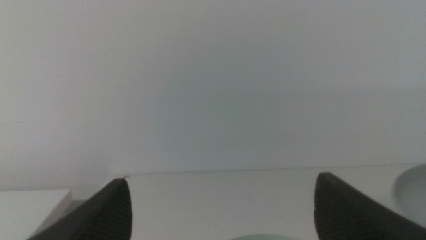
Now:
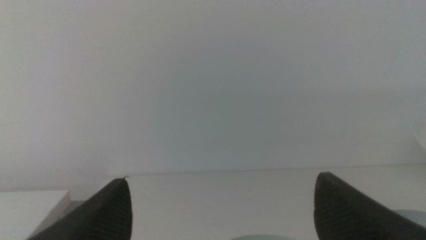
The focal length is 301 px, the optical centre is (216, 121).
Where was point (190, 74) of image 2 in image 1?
[190, 74]
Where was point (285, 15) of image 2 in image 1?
[286, 15]
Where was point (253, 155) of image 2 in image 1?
[253, 154]
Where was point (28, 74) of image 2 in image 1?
[30, 74]
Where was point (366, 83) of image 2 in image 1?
[366, 83]
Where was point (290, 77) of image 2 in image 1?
[290, 77]
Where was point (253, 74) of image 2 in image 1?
[253, 74]
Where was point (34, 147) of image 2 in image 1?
[36, 146]
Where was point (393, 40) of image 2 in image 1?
[394, 40]
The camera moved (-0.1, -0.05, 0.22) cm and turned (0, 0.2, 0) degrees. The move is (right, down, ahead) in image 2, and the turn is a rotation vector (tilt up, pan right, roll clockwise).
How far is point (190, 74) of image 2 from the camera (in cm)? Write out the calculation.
Match in image 1: (190, 74)
Lens distortion: small
With the camera's turn undone = (190, 74) rotated by (0, -0.2, 0) degrees = (189, 74)
Parallax in x = 189 - 190 = -1 px, too small to triangulate
Depth by eye ≈ 59.9 cm
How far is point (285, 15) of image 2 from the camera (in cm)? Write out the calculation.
Match in image 1: (286, 15)
Lens distortion: small
With the camera's turn undone = (286, 15) rotated by (0, -0.2, 0) degrees = (285, 15)
Parallax in x = 285 - 285 = 0 px, too small to triangulate
Depth by eye ≈ 56.9 cm
